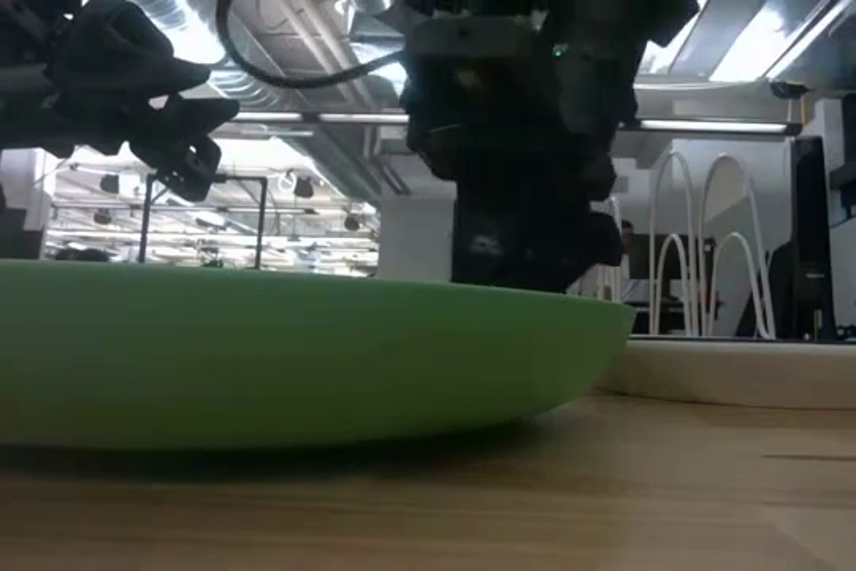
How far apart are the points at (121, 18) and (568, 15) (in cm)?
33.3
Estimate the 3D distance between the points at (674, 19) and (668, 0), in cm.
1.3
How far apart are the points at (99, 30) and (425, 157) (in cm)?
23.2
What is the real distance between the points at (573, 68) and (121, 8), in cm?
34.4
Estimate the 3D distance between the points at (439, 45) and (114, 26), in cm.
33.0
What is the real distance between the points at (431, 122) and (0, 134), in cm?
32.9
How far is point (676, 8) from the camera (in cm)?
28.0
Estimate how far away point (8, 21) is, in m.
0.30
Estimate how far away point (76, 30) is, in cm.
31.5
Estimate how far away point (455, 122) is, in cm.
26.5
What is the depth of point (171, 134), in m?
0.36
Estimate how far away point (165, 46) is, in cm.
40.6
